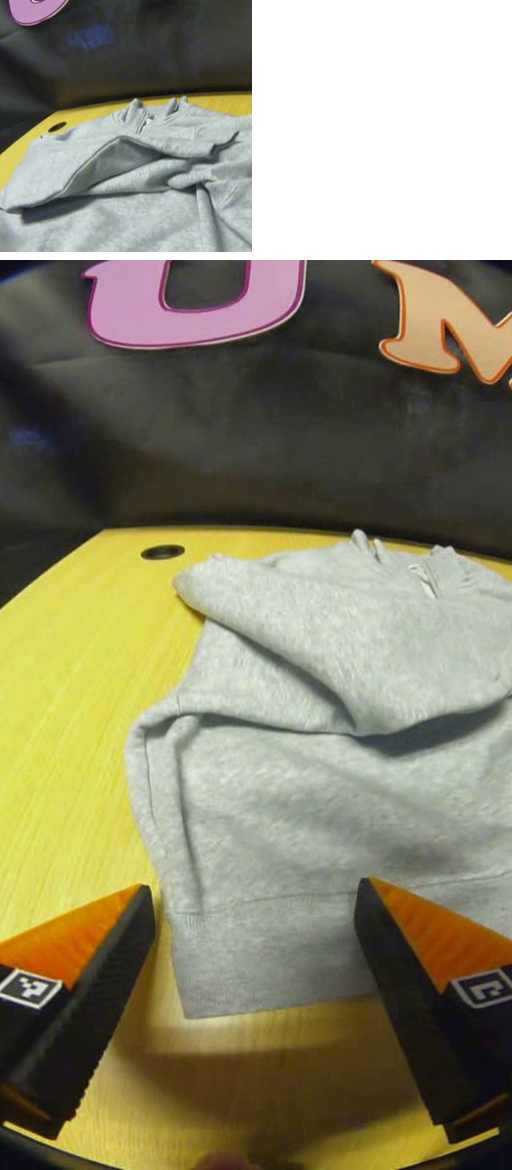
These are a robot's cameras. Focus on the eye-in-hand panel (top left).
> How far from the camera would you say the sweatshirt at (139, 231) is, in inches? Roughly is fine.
10 inches.
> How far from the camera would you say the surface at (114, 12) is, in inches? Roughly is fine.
23 inches.
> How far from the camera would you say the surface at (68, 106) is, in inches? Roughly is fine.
32 inches.
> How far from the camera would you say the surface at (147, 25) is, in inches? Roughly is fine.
23 inches.
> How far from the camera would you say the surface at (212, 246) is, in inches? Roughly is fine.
8 inches.
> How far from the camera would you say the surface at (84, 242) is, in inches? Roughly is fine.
10 inches.
